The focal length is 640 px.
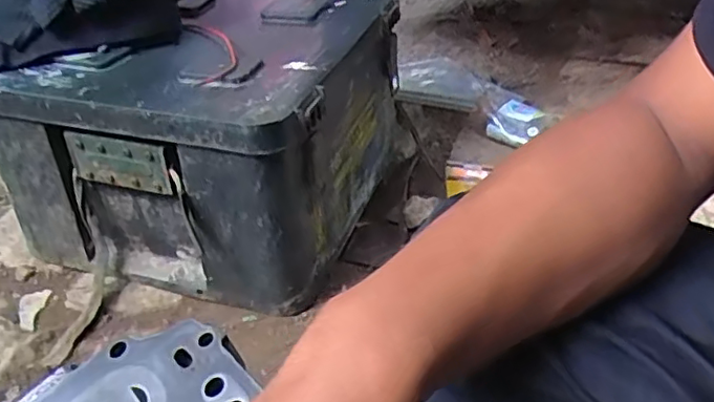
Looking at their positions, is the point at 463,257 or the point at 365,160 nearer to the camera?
the point at 463,257

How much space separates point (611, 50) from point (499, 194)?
105.8 centimetres

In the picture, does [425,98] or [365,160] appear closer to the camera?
[365,160]

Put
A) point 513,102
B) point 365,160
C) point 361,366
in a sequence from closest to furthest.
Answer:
point 361,366
point 365,160
point 513,102

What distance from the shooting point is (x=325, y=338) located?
257 mm

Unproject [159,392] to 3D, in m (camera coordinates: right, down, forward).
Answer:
(-0.116, 0.113, 0.375)

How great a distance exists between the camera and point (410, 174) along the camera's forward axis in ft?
2.86

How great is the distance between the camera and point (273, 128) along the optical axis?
1.729 feet

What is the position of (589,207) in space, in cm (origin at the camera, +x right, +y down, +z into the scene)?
(11.2, 0.3, 30.9)

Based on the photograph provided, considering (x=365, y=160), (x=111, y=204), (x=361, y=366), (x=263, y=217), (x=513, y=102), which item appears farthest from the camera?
(x=513, y=102)

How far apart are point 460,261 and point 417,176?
0.58 meters

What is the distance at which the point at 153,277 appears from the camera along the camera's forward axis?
68.3 cm

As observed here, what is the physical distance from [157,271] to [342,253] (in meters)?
0.20

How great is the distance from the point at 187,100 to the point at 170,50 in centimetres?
10.0

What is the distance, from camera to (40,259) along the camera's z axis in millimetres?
723

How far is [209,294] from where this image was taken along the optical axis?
2.193ft

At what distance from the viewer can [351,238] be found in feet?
2.44

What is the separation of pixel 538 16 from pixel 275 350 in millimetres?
1088

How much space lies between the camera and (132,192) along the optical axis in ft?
2.08

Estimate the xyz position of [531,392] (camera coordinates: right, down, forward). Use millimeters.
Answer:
(89, 98, 328)

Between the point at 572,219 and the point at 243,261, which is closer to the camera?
the point at 572,219

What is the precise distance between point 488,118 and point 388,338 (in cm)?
74.3

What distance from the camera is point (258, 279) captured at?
0.63 metres
